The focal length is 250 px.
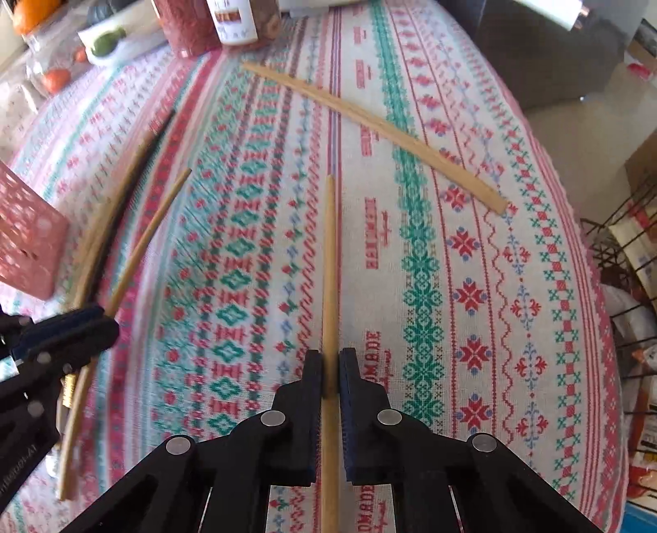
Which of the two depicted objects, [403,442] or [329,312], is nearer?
[403,442]

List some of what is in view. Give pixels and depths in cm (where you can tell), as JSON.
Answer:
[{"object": "pink perforated basket", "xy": [28, 242]}, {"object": "longer wooden chopstick", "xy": [369, 123], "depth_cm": 17.8}]

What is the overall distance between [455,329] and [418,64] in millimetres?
217

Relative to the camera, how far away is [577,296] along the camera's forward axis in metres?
0.129

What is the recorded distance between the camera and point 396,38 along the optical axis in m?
0.219

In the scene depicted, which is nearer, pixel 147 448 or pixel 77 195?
pixel 147 448

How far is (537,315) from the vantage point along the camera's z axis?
0.130 meters

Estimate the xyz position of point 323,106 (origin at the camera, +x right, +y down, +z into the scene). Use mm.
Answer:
(-5, -118, 188)

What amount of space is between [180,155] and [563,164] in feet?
2.501

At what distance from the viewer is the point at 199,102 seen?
19.9cm

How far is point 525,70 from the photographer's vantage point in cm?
40.4

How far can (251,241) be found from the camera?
6.10 inches

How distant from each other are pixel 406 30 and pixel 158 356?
345 mm

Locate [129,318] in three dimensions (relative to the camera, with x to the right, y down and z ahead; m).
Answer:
(-0.114, 0.024, 0.144)

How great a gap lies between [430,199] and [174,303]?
15.0 cm

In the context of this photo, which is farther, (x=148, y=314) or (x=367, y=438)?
(x=148, y=314)

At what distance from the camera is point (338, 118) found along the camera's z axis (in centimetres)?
18.3

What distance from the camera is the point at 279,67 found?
20.8cm
